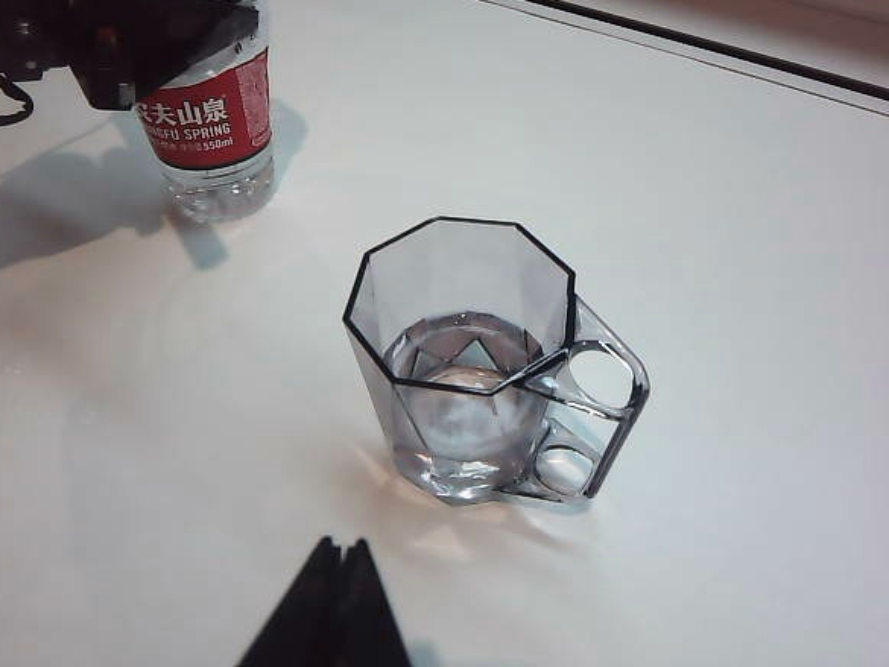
Which way must you shift to be aligned with the bottle at pixel (205, 120): left or right?

left

Robot self-check: advance 20 centimetres in gripper direction; still short of the bottle at pixel (205, 120)? (Y/N)

Y.

